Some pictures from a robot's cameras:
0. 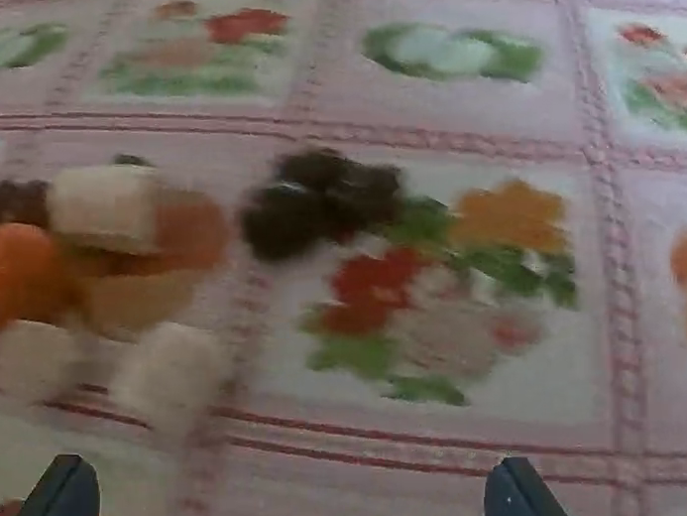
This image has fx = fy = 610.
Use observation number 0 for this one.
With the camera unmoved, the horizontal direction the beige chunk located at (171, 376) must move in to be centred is right.
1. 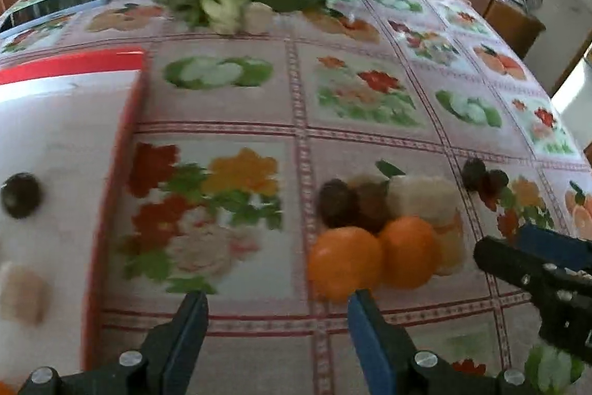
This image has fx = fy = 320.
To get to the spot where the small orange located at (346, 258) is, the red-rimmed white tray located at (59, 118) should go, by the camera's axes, 7.4 inches right, 3.5 inches down and 2.0 inches back.
